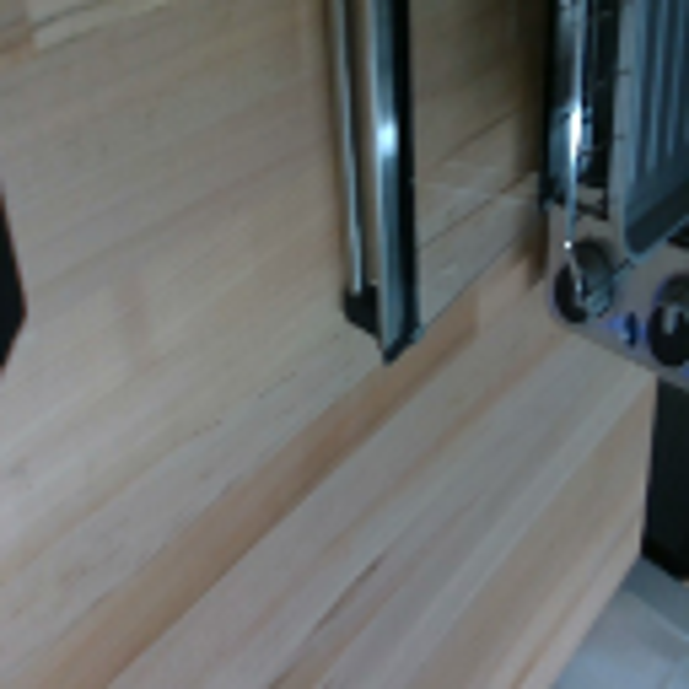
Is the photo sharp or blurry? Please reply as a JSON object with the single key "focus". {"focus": "blurry"}
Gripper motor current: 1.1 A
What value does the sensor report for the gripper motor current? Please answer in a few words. 1.1 A
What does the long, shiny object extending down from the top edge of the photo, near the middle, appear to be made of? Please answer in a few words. Shiny metal with dark parts.
What's the 3D distance the spot at x=379, y=169 to the point at x=40, y=121? Answer in a sentence. Measured in 3D, the distance from the spot at x=379, y=169 to the point at x=40, y=121 is 15.0 cm.
is the camera less than 40 cm away from the spot at x=379, y=169 Yes.
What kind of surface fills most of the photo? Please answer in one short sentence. Most of the photo is filled by a light brown wooden surface with visible grain.
Which is the far one, the point at x=632, y=357 or the point at x=13, y=454? Answer in a sentence. Out of the point at x=632, y=357 and the point at x=13, y=454, the one further from the camera is the point at x=632, y=357.
